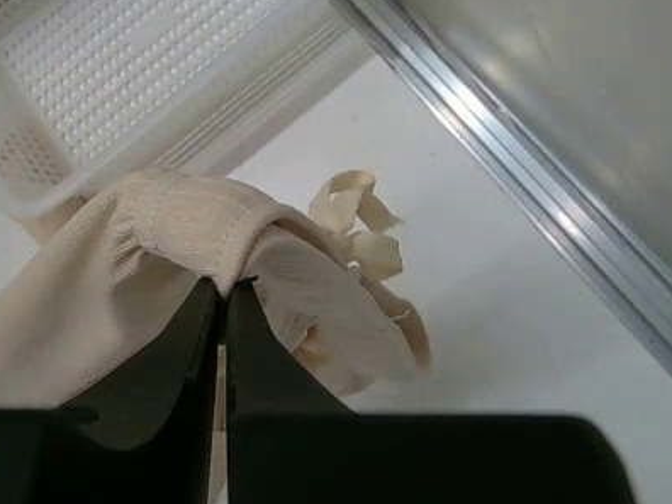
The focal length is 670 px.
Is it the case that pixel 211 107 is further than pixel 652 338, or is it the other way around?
pixel 211 107

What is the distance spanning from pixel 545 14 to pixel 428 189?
0.16 metres

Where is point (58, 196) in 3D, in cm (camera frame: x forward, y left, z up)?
(45.5, 19.8, 4.0)

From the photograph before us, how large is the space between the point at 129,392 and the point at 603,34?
0.37 metres

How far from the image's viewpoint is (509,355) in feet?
1.67

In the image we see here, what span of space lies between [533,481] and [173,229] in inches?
5.22

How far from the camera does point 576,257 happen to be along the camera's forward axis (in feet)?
1.71

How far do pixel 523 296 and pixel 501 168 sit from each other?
0.10 m

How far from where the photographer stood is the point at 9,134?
522 mm

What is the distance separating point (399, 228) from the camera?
531 mm

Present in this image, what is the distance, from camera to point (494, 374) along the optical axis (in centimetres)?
50.9

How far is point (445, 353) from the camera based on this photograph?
514mm

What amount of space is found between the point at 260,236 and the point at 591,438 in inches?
4.67

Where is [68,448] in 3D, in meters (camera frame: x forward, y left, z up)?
(0.037, 0.015, -0.011)

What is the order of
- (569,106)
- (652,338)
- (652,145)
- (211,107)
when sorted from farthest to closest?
(211,107)
(652,338)
(569,106)
(652,145)

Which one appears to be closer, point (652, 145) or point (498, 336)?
point (652, 145)

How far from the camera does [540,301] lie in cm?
51.3

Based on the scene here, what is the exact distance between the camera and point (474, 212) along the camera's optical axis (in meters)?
0.53

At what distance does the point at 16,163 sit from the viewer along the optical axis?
1.644ft

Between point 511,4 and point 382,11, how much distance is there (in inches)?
6.12

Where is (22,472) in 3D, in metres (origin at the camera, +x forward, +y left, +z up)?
(0.031, 0.015, -0.011)

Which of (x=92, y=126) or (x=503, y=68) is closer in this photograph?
(x=503, y=68)

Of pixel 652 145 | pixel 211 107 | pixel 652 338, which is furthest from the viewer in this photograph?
pixel 211 107
